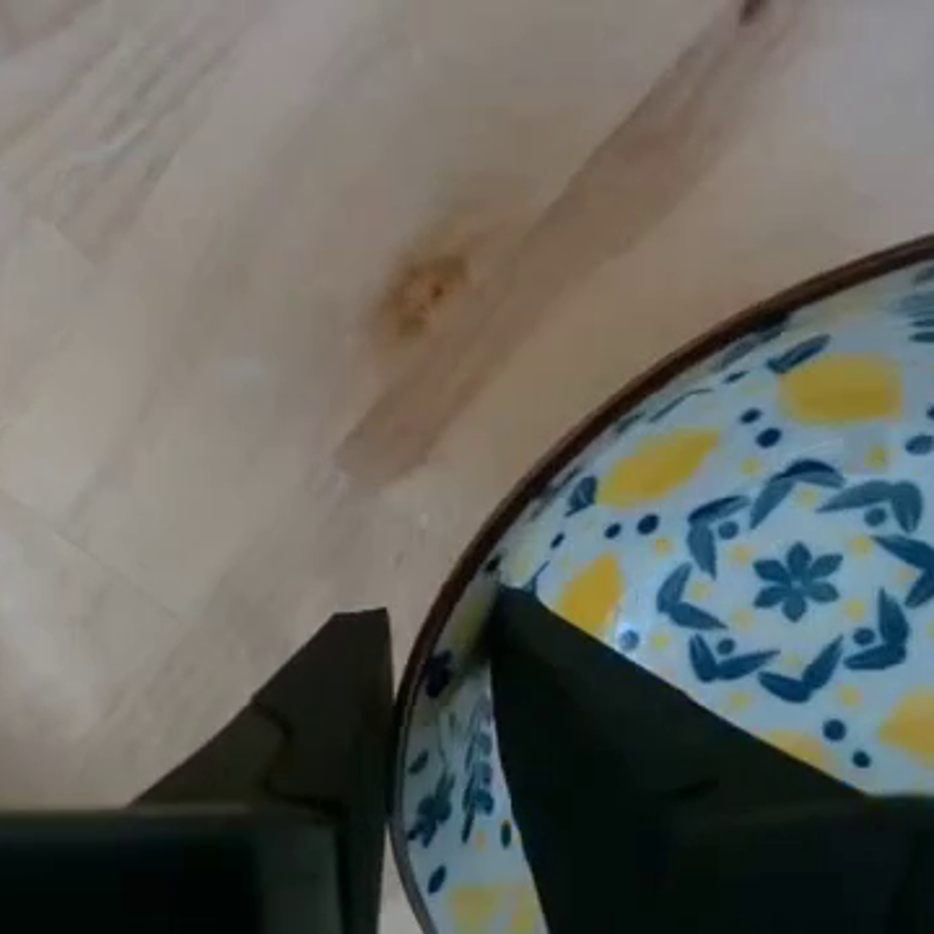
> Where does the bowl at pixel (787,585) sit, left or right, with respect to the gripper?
right
